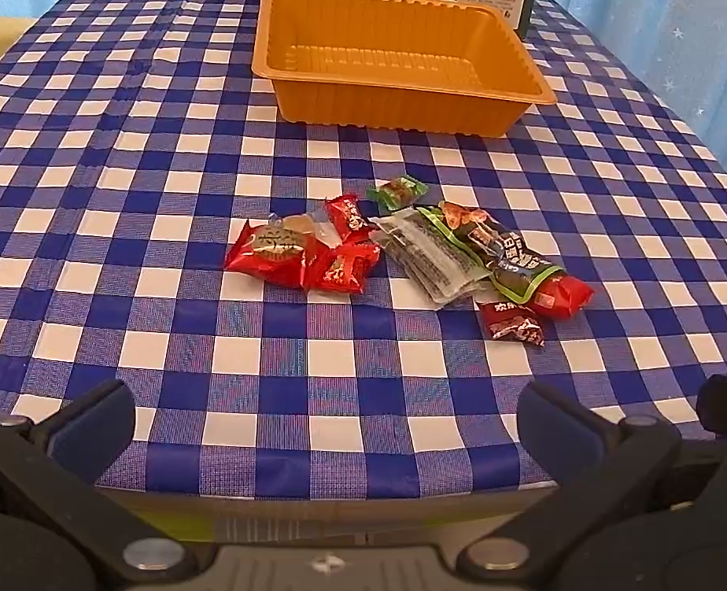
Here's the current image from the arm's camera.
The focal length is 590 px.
Q1. Is the distance from the camera to the checked cloth seen at [68, 234] greater than the distance to the spot at [231, 501]? (Y/N)
A1. Y.

Q2. Please identify which of the orange tray seen at [398, 57] and the spot at [290, 259] is nearest the camera.
A2. The spot at [290, 259].

Q3. Report the depth value at the spot at [289, 0]. Round it.
A3. 23in.

Q4. What depth does the camera see the spot at [21, 40] at? Round it.
A4. 23in.

Q5. Estimate depth: the spot at [633, 53]. Round it.
A5. 40in.

